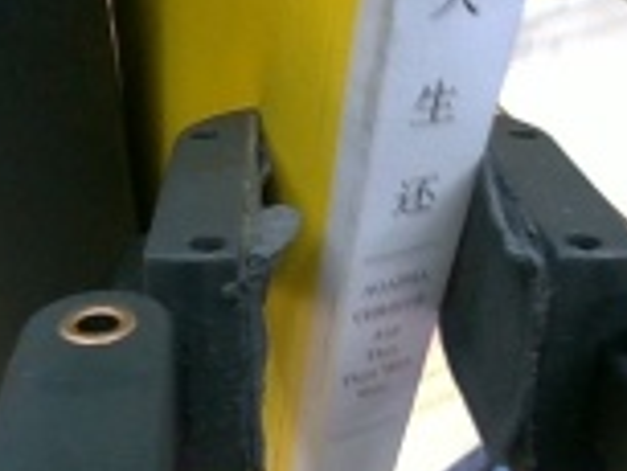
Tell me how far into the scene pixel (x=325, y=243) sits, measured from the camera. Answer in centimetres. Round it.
9cm

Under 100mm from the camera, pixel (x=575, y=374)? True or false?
true

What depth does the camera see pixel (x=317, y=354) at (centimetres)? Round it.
9cm

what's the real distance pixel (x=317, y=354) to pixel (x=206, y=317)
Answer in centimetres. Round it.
2cm

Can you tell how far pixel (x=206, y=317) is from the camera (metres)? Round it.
0.08m

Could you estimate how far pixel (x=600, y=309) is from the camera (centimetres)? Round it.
8cm

